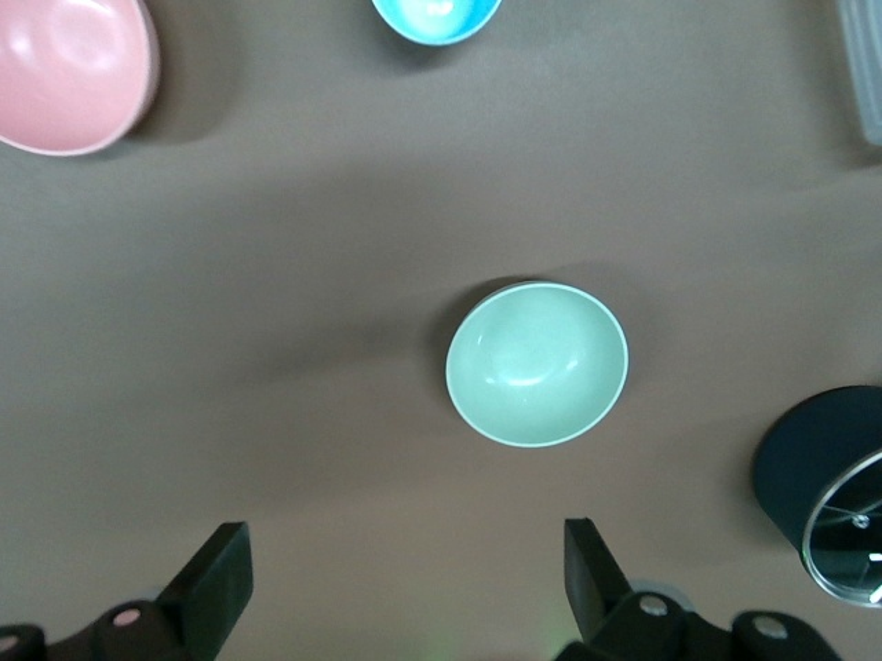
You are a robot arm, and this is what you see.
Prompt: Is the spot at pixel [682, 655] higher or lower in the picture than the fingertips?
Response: lower

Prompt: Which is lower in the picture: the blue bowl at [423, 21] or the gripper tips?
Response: the gripper tips

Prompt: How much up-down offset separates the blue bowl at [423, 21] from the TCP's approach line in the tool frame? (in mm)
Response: up: 239 millimetres

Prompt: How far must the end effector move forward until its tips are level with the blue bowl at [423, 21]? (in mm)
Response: 209 millimetres

